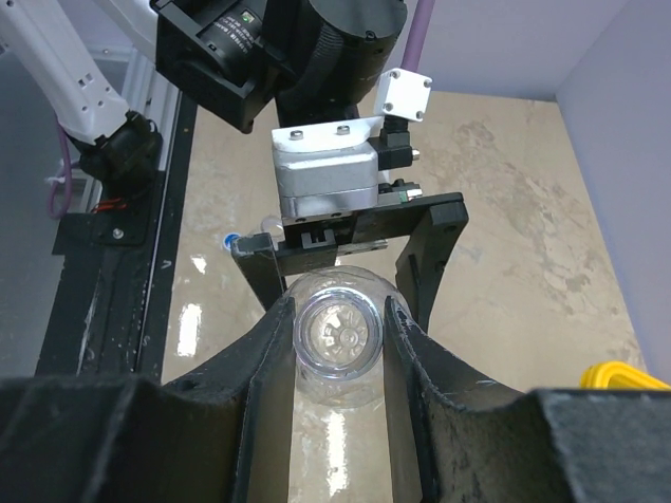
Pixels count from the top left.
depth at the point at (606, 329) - 63.4 cm.
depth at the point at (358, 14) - 20.5 cm.
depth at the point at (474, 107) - 80.4 cm.
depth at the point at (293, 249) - 22.7 cm.
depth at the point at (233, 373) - 8.3 cm.
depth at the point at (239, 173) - 66.9 cm.
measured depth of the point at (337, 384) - 13.7 cm.
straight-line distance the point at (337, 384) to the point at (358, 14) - 17.5 cm.
